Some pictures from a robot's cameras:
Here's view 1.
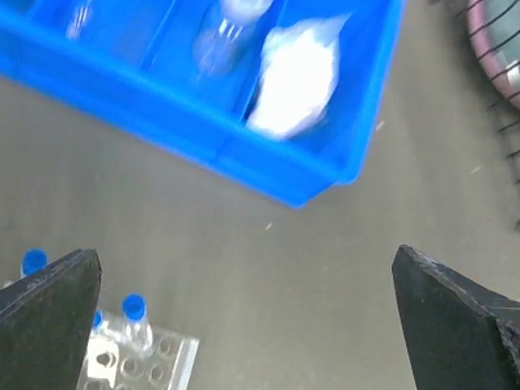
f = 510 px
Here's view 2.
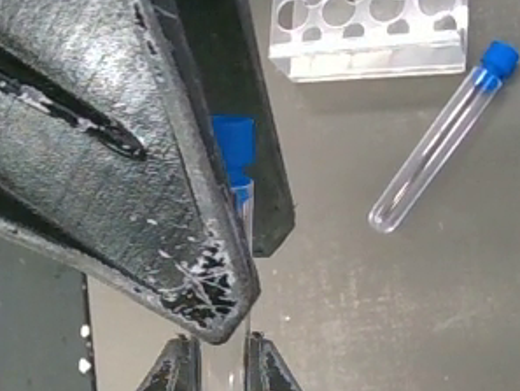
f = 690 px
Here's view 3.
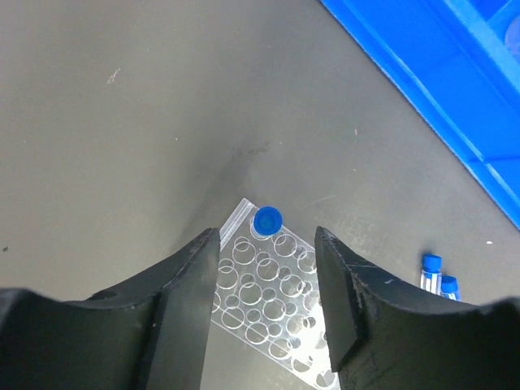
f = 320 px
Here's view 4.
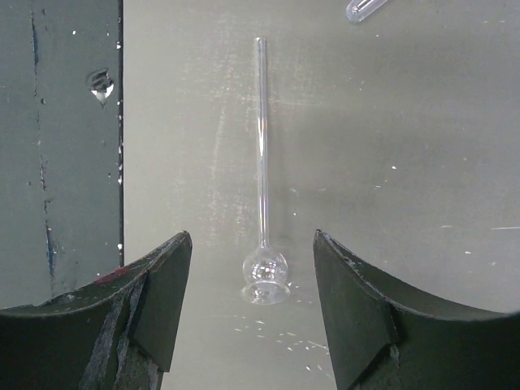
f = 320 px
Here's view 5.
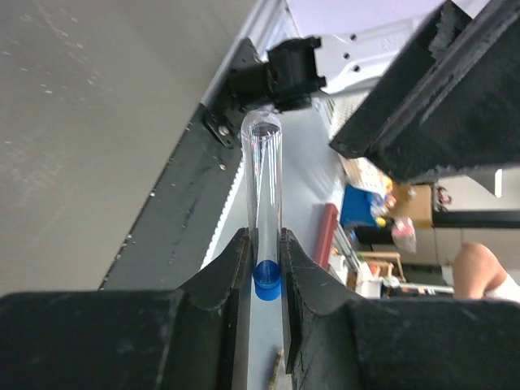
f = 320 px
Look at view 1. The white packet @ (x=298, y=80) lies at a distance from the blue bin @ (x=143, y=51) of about 0.136 m.
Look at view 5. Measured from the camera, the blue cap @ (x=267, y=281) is 0.118 m away.
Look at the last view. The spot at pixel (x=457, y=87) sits 0.069 m from the camera.
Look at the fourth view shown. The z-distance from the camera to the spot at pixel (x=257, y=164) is 0.222 m.
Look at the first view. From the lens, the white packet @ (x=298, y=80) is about 0.401 m away.
